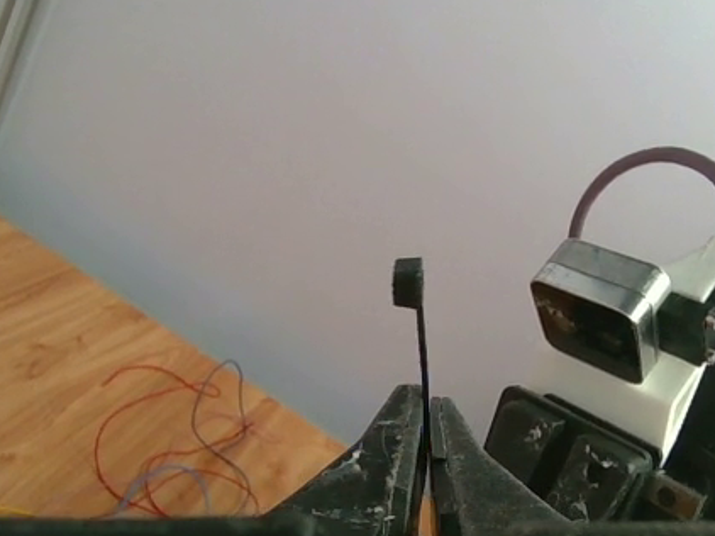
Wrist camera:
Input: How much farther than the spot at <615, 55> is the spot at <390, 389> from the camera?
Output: 0.130 m
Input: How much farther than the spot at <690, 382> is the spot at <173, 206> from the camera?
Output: 0.572 m
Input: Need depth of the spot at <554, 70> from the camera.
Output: 0.654 m
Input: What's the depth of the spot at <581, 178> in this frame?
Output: 0.668 m
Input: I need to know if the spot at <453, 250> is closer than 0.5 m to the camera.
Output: No
